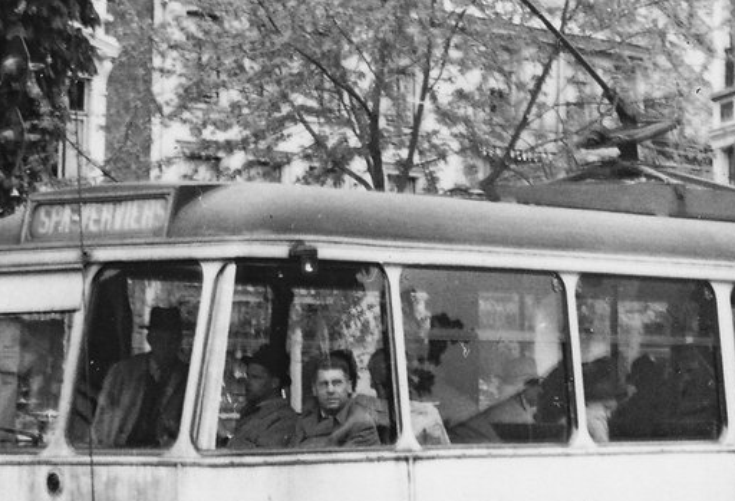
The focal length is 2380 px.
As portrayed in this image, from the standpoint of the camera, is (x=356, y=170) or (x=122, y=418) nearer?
(x=122, y=418)

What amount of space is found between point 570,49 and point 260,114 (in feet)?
26.0

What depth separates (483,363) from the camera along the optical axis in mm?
11212

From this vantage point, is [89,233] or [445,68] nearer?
[89,233]

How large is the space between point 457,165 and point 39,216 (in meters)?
20.3

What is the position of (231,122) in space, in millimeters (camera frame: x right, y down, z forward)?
(-1441, -1362, 25503)

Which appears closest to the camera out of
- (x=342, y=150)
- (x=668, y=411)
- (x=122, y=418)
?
(x=122, y=418)

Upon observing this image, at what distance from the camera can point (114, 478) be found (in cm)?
1023

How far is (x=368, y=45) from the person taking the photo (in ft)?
78.9

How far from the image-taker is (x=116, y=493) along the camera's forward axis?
1019 cm

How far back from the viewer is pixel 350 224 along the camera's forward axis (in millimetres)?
10555

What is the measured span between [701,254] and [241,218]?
327cm

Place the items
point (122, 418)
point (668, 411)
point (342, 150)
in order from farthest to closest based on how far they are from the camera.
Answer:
point (342, 150) → point (668, 411) → point (122, 418)

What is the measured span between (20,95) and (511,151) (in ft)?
22.5

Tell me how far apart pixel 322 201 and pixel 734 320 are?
3289mm

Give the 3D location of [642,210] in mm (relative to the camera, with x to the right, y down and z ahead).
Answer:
(1499, -219, 12917)

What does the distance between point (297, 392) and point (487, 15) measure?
1456 centimetres

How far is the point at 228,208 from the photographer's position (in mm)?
10357

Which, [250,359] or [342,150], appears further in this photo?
[342,150]

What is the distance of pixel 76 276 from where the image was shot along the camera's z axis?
10.7 meters

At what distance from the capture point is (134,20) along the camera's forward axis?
2806 centimetres

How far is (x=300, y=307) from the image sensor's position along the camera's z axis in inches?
416

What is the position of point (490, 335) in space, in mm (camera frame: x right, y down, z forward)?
(581, 401, 11255)
